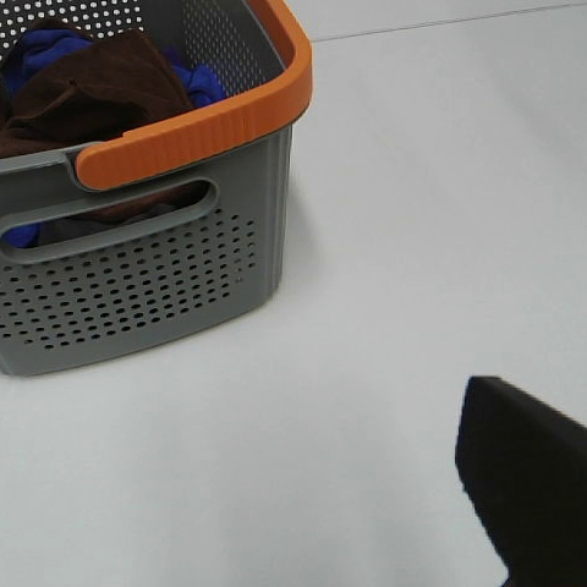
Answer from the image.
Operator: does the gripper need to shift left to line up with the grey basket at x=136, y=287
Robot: yes
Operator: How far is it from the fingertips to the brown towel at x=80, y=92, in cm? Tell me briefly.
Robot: My estimate: 38.2 centimetres.
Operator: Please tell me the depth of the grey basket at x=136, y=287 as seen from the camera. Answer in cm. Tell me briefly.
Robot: Looks like 37.5 centimetres.
